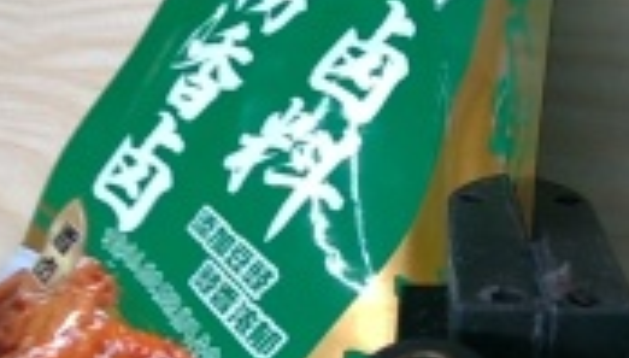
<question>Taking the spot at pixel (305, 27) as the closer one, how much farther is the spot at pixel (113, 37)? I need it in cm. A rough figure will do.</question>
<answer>6 centimetres</answer>
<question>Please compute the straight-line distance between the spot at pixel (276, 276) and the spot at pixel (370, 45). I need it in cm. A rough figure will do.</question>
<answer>5 centimetres</answer>
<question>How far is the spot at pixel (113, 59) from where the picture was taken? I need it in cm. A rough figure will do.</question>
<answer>22 centimetres</answer>
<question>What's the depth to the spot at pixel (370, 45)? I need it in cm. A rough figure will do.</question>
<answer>15 centimetres</answer>
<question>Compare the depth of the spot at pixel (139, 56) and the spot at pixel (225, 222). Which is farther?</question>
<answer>the spot at pixel (139, 56)</answer>
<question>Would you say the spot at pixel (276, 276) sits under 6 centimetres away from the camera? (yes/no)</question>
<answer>no</answer>
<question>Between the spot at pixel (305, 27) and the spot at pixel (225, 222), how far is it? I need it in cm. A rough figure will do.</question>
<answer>4 centimetres</answer>
